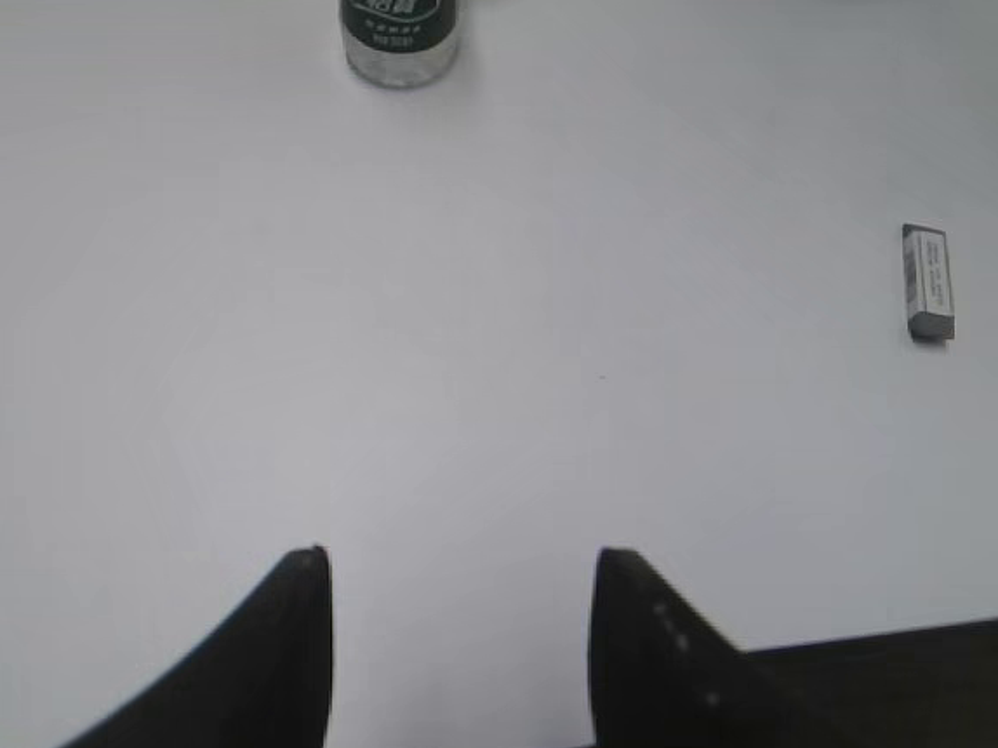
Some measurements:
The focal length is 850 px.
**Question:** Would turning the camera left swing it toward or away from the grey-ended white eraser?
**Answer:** Away from

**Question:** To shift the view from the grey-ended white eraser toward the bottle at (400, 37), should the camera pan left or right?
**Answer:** Left

